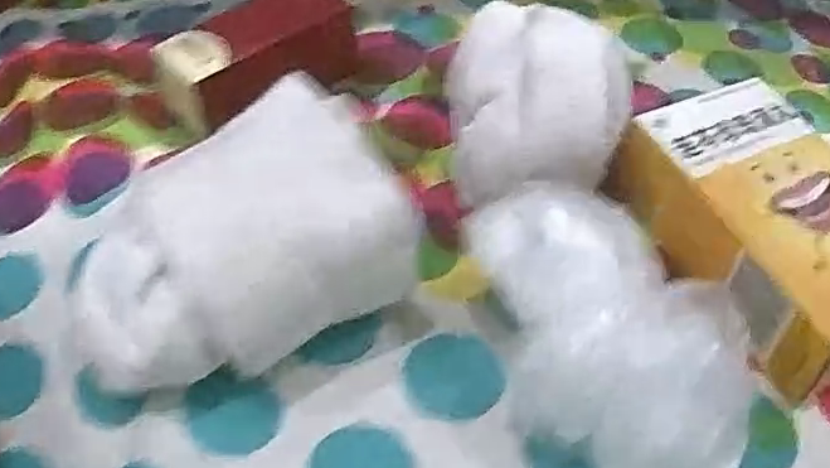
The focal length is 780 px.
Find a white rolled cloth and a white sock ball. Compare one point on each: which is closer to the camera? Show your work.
White rolled cloth: pixel (255, 241), depth ≈ 16.0 cm
White sock ball: pixel (538, 96), depth ≈ 19.3 cm
Comparison: 16.0 < 19.3
Closer to the camera: white rolled cloth
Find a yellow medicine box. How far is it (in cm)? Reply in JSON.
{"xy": [784, 228], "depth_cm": 18.2}
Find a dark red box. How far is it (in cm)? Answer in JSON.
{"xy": [280, 52], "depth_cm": 23.3}
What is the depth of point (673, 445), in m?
0.150
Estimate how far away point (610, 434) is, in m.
0.154
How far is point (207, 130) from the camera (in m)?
0.234
